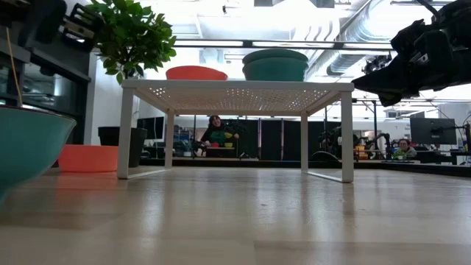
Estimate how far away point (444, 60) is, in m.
0.312
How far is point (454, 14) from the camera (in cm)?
38.4
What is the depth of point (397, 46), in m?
0.431
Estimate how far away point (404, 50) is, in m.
0.418
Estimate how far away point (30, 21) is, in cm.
23.4
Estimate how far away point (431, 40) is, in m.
0.319
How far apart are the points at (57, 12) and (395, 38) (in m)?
0.510
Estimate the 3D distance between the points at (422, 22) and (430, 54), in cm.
9.7
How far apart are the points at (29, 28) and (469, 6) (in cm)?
58.6
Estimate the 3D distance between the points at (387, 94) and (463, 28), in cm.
14.1
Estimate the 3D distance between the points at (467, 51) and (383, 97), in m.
0.142
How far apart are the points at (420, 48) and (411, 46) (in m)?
0.014
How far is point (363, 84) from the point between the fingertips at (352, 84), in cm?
1.8
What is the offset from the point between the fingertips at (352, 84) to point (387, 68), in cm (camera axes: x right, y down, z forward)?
4.4, -2.0, -2.6
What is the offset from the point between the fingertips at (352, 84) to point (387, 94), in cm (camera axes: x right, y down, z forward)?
5.8, 1.9, -0.3
